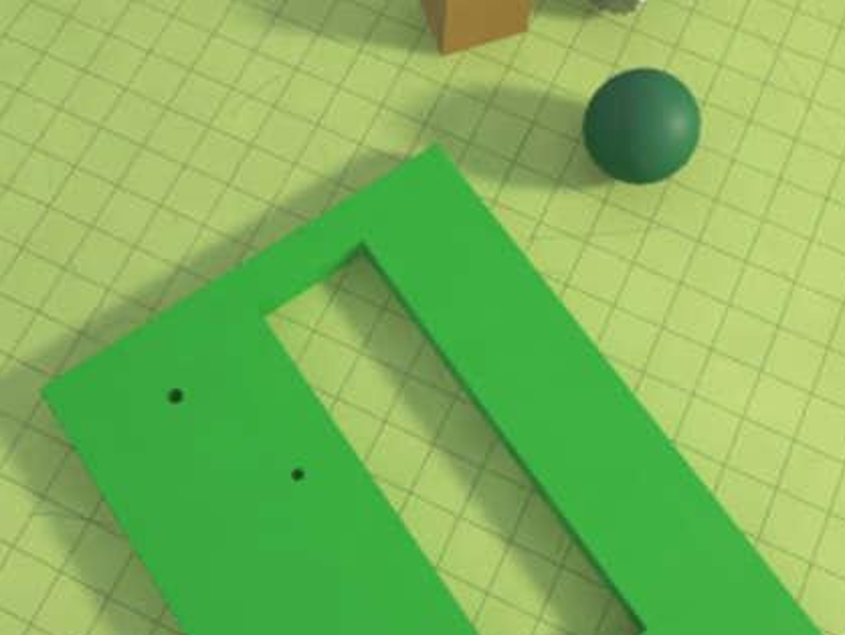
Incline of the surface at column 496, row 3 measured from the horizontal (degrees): 90 deg
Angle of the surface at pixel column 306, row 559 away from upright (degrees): 90 deg
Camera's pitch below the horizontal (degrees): 71 deg
